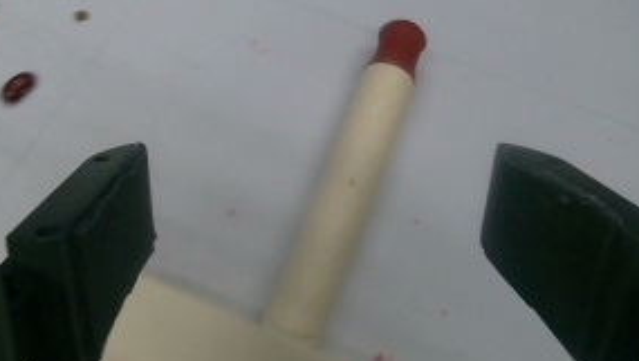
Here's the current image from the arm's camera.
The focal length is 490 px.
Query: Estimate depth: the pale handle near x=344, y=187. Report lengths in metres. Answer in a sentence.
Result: The pale handle near x=344, y=187 appears at a camera distance of 0.189 metres.
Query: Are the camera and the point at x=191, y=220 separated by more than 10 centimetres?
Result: Yes.
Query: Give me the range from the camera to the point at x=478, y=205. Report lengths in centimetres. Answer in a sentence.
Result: The depth of the point at x=478, y=205 is 20.8 centimetres.
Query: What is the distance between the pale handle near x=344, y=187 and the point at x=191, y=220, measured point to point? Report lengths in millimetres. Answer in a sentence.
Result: From the pale handle near x=344, y=187 to the point at x=191, y=220 it is 60 millimetres.
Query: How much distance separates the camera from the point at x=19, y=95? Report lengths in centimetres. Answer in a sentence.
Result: Along the camera's viewing axis, the point at x=19, y=95 is 19.1 centimetres out.
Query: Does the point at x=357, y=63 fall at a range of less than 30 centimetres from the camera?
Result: Yes.
